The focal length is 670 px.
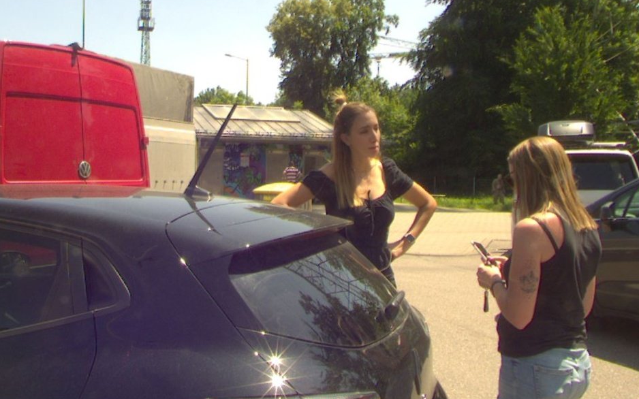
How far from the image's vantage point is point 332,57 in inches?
2524

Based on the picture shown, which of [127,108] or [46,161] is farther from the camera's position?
[127,108]

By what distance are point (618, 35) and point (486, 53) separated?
8819mm

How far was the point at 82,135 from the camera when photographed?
524 cm

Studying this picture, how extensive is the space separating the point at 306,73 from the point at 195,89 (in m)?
56.9

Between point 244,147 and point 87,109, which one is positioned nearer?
point 87,109

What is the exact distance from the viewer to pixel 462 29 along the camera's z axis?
170ft

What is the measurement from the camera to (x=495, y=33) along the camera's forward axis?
54782mm

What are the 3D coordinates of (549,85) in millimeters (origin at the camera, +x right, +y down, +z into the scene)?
(10659, -5261, 34214)

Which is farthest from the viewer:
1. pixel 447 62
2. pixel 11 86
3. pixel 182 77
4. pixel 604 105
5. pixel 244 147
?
pixel 447 62

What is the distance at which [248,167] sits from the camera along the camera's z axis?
96.7ft

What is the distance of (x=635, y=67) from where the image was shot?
53.0 metres

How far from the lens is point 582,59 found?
34.3m

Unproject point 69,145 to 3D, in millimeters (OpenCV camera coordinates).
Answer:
(-2010, -415, 5116)

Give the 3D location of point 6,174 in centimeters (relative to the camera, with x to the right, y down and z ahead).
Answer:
(-229, -17, 458)

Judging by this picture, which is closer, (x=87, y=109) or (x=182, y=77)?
(x=87, y=109)

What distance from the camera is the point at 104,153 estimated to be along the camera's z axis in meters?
5.45

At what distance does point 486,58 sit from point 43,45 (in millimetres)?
51168

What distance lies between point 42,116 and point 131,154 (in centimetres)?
105

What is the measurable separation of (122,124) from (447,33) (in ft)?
163

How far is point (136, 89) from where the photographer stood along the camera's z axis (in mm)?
5949

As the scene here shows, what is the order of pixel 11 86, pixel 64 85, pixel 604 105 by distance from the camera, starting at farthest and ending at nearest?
pixel 604 105
pixel 64 85
pixel 11 86

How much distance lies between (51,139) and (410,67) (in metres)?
51.8
